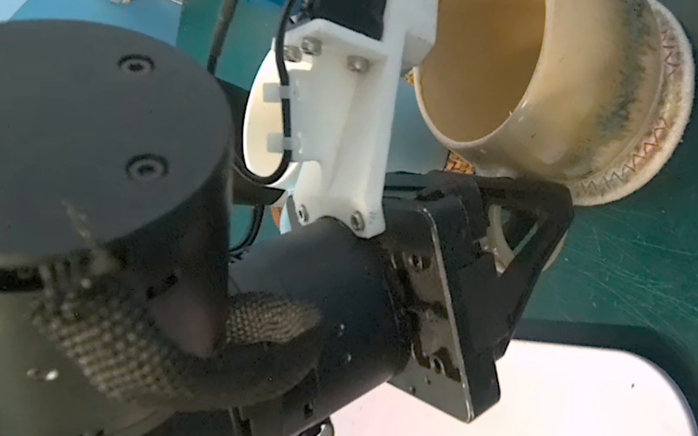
From the camera's point of view, is the spot at pixel (568,100) more than 400 mm away?
Answer: No.
Checking: how far is the spot at pixel (41,397) from the spot at pixel (268,325) (mm)?
Answer: 49 mm.
What is the distance between the camera and the spot at pixel (28,75) (mm)?
Answer: 115 mm.
How much distance separates the camera from the spot at pixel (551,120) (mm)?
Answer: 211 mm.
I'd like the distance from the camera to the spot at pixel (41,397). I need it in mm.
Answer: 120 mm.
Give me the depth of the spot at pixel (566,76). I need it in mm.
Answer: 203 mm.
Depth reading at the spot at pixel (268,325) (mm)?
Answer: 155 mm.
In this picture, how far from the camera is the spot at pixel (417,355) (mm)?
Answer: 192 mm.
